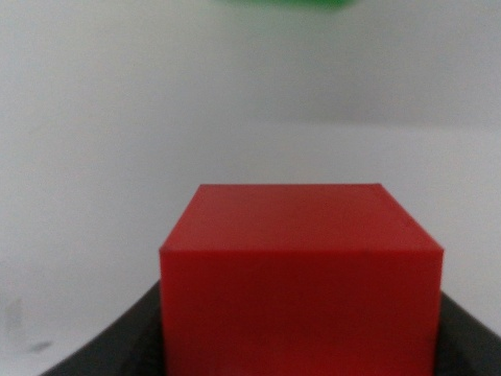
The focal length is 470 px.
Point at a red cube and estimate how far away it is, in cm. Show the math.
Position in the image: (303, 277)
Opposite edges: (160, 279), (439, 279)
Size in pixels = 439 - 160 = 279 px
Actual size ~ 5.6 cm
Distance = focal length * actual size / size in pixels = 470 * 5.6 / 279 = 9.4 cm
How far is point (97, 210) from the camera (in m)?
0.202
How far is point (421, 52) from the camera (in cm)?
18.7
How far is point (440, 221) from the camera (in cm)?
20.1
